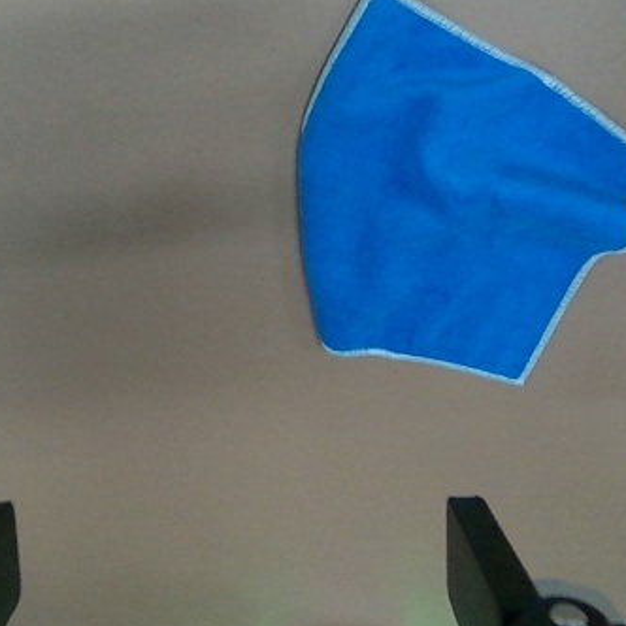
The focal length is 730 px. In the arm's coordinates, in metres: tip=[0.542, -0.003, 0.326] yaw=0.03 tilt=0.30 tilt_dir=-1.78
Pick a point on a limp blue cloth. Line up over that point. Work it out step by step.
Limp blue cloth: pixel (464, 185)
Where the gripper would land: (296, 136)
Offset right in the image ≈ 0.105 m
Offset up in the image ≈ -0.026 m
Image right, in the arm's axes = (cos(yaw), sin(yaw)) = (cos(0.03), sin(0.03)) = (1.000, 0.030)
Image up, in the arm's axes = (-sin(yaw), cos(yaw)) = (-0.030, 1.000)
Move = offset right × image right + offset up × image up = 0.105 × (1.000, 0.030) + (-0.026) × (-0.030, 1.000) = (0.106, -0.023) m
New position = tip + move = (0.542, -0.003) + (0.106, -0.023) = (0.648, -0.026) m
Length of the move = √(0.106² + (-0.023)²) = 0.108 m
Lined up already (within 0.02 m)? 0.108 ≥ 0.02, so no
